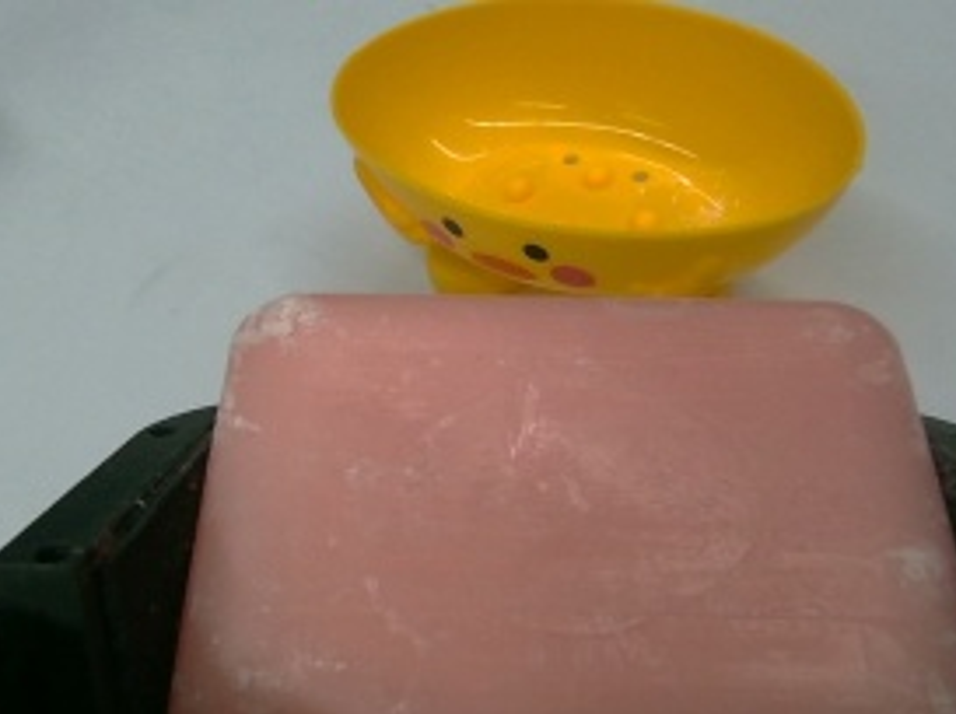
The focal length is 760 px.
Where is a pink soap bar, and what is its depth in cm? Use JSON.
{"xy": [576, 568], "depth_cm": 7.1}
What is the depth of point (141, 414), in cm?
22.3
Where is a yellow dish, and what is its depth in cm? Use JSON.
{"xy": [607, 145], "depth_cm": 20.5}
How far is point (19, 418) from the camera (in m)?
0.232
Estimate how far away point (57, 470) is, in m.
0.218
